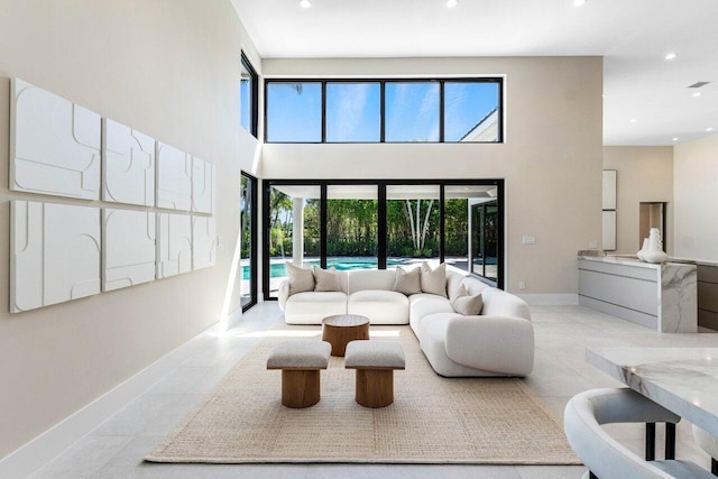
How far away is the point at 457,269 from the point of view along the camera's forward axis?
7.14m

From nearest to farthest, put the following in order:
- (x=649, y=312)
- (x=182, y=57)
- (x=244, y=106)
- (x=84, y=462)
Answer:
(x=84, y=462)
(x=182, y=57)
(x=649, y=312)
(x=244, y=106)

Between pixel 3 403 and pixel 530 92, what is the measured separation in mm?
7696

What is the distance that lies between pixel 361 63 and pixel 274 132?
199 cm

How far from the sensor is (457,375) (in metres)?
3.50

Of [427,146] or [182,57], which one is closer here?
[182,57]

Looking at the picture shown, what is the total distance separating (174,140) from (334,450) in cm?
303

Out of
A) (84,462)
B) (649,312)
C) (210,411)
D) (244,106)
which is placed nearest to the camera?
(84,462)

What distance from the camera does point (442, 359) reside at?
11.5 feet

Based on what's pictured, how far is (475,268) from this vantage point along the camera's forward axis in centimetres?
745

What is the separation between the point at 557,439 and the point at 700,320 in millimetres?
4633

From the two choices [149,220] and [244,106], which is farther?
[244,106]

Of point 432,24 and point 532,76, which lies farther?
point 532,76

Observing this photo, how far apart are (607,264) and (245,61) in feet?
21.4

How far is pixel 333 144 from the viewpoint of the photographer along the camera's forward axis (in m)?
7.23

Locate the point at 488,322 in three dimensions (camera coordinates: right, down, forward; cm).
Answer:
(110, 70, 343)

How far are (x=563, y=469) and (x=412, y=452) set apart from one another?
813 mm

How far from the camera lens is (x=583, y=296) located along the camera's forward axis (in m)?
6.90

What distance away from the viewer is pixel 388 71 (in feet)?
23.5

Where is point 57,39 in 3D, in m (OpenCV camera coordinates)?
(-1.74, -1.16, 2.33)

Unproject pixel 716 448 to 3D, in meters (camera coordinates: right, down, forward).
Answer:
(1.15, 0.67, 1.30)

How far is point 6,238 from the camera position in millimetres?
2016

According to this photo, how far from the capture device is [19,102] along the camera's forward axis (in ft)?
6.70
